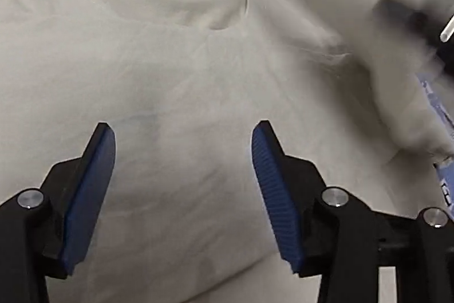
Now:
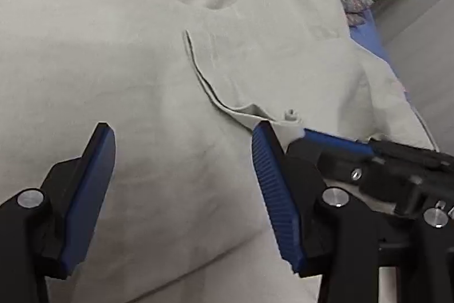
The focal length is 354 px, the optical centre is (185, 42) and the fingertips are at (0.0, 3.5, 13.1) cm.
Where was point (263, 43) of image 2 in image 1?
[271, 60]
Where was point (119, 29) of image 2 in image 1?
[114, 59]
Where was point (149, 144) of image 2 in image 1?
[149, 173]
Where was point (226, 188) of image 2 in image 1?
[235, 209]
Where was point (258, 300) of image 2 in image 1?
out of view
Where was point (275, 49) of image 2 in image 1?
[285, 65]
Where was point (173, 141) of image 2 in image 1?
[175, 167]
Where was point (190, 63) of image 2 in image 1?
[191, 89]
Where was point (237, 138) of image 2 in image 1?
[243, 157]
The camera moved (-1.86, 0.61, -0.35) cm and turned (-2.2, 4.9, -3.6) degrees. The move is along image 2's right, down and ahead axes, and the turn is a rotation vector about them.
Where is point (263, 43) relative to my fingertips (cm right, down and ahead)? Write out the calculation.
Match in image 1: (271, 60)
Lens distortion: small
Corrected for the turn = (271, 60) rotated by (2.2, -4.9, 3.6) degrees = (239, 51)
Shift in x = 239 - 263 = -24 px
Pixels from centre = 239 - 185 = 54 px
Depth = (focal length * move right - pixels from centre * move ahead) / shift = (354 * (-1.86) - 54 * (-0.35)) / (-24) = (-658.44 - (-18.9)) / (-24) = -639.54 / (-24) = 26.6 cm
Right of the camera = (x - centre x) * depth / focal length = (263 - 185) * 26.6 / 354 = 5.9 cm
Down from the camera = (y - centre y) * depth / focal length = (43 - 42) * 26.6 / 354 = 0.1 cm
Offset = (right, down, depth) - fingertips = (5.9, 0.1, 26.6) - (0.0, 3.5, 13.1) = (5.9, -3.4, 13.5) cm
Between the fingers? no
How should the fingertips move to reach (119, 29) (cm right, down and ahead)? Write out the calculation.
Match in image 1: (114, 59)
Lens distortion: small
Corrected for the turn = (114, 59) rotated by (2.2, -4.9, 3.6) degrees = (81, 40)
Shift in x = 81 - 119 = -38 px
Pixels from centre = 81 - 185 = -104 px
Depth = (focal length * move right - pixels from centre * move ahead) / shift = (354 * (-1.86) - (-104) * (-0.35)) / (-38) = (-658.44 - 36.4) / (-38) = -694.84 / (-38) = 18.3 cm
Right of the camera = (x - centre x) * depth / focal length = (119 - 185) * 18.3 / 354 = -3.4 cm
Down from the camera = (y - centre y) * depth / focal length = (29 - 42) * 18.3 / 354 = -0.7 cm
Offset = (right, down, depth) - fingertips = (-3.4, -0.7, 18.3) - (0.0, 3.5, 13.1) = (-3.4, -4.2, 5.2) cm
Between the fingers? no
